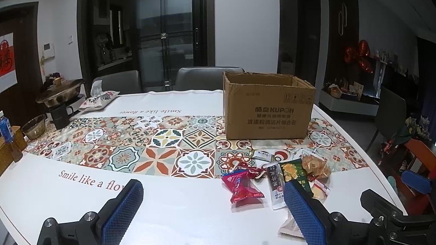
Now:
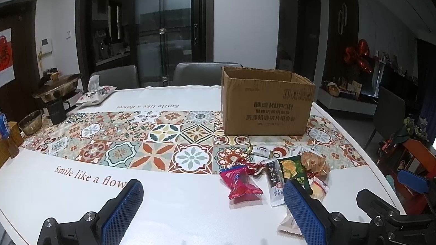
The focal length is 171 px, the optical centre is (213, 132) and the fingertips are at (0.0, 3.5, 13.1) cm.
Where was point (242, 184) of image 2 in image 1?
[244, 188]
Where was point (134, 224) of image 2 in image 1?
[135, 226]
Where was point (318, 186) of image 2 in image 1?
[319, 189]
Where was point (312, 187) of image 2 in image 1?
[313, 190]
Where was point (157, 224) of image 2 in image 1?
[160, 227]
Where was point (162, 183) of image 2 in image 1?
[165, 187]
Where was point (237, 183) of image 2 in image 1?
[239, 187]
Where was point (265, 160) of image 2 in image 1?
[266, 164]
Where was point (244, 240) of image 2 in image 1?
[246, 242]
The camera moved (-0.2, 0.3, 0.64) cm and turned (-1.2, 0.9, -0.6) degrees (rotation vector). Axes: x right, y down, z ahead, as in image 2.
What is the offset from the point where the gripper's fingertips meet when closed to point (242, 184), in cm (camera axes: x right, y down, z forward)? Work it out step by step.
Match in image 1: (244, 188)
Lens distortion: small
Without the rotation = (244, 188) rotated by (1.2, -0.9, 0.6) degrees = (240, 184)
Shift in x = 240 − 242 = -2 px, too small to triangulate
Estimated depth ≈ 26.8 cm
Right of the camera ≈ 4.8 cm
Down from the camera ≈ 8.5 cm
Offset = (right, down, depth) − fingertips = (4.8, 8.5, 26.8) − (0.0, 3.5, 13.1) = (4.8, 5.0, 13.7) cm
Would closing now pinch that exact spot? no
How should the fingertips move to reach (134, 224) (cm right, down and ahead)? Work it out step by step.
Match in image 1: (135, 226)
Lens distortion: too large to triangulate
Estimated depth ≈ 22.3 cm
Right of the camera ≈ -12.7 cm
Down from the camera ≈ 14.9 cm
Offset = (right, down, depth) − fingertips = (-12.7, 14.9, 22.3) − (0.0, 3.5, 13.1) = (-12.7, 11.4, 9.2) cm
Would closing now pinch that exact spot? no
